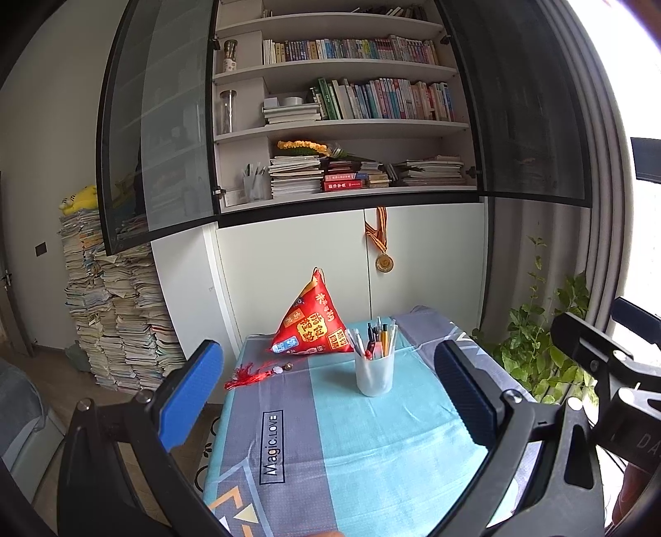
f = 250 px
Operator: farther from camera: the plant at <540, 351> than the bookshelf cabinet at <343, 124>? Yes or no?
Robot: No
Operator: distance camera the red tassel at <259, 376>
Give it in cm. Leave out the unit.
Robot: 51.0
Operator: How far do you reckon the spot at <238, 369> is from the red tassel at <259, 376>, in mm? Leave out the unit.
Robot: 66
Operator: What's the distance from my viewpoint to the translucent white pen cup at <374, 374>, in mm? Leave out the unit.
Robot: 422
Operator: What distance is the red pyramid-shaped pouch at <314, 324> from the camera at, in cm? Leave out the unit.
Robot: 55.0
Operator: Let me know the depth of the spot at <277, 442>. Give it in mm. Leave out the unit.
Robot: 345
